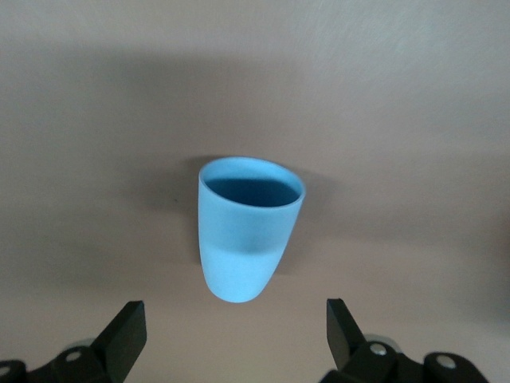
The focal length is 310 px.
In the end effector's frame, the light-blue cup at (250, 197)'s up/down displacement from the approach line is 1.7 inches up.
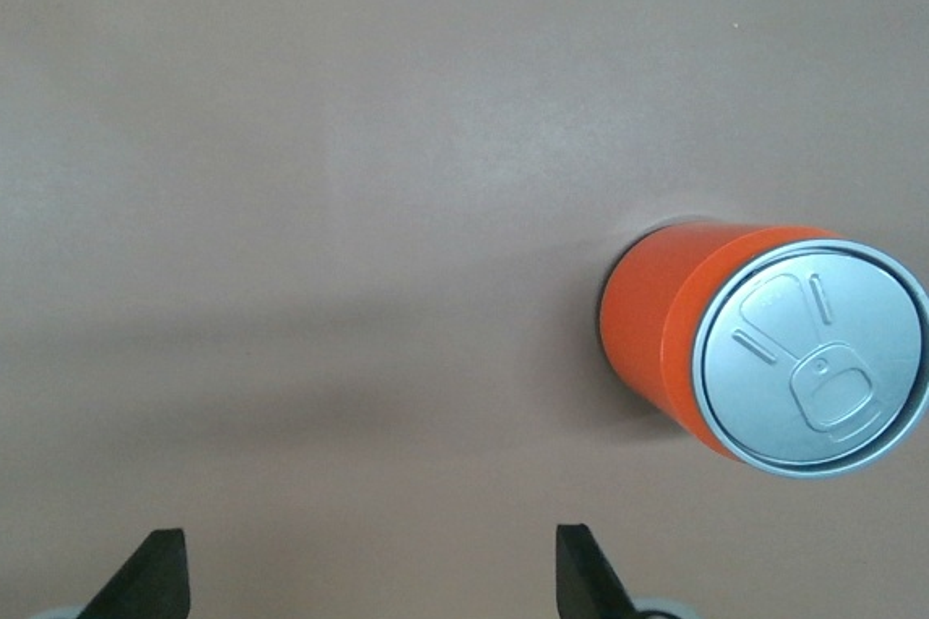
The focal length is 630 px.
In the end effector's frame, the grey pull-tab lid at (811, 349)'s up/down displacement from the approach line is 0.1 inches up.
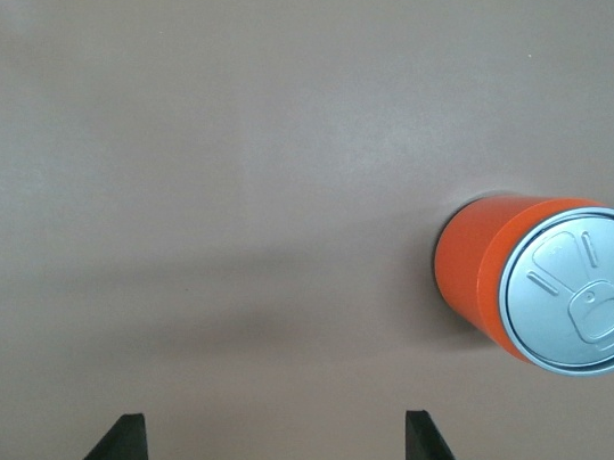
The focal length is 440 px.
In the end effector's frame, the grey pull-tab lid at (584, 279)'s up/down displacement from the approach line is 0.4 inches up.
